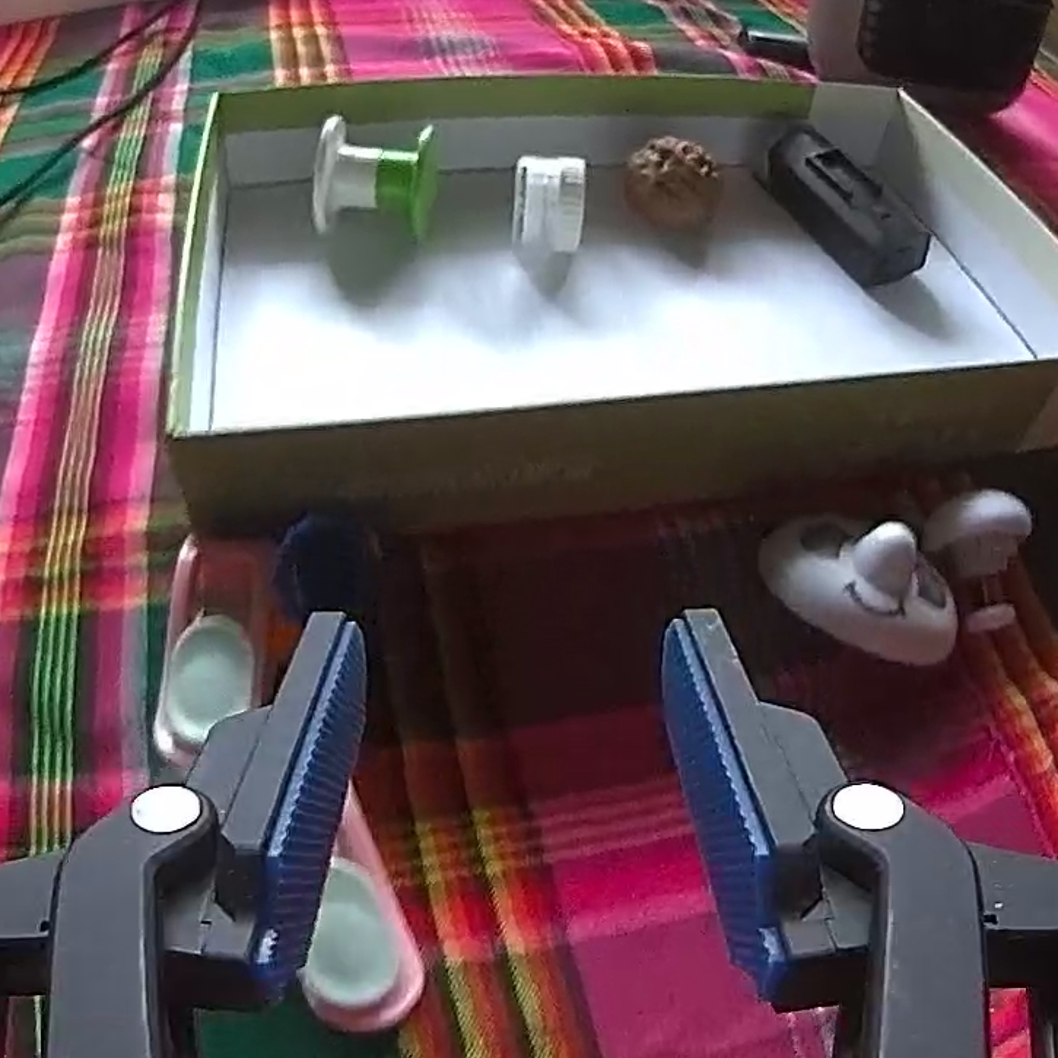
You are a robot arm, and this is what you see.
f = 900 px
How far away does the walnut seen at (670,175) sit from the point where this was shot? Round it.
~10 in
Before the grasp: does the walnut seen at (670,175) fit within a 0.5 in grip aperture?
No
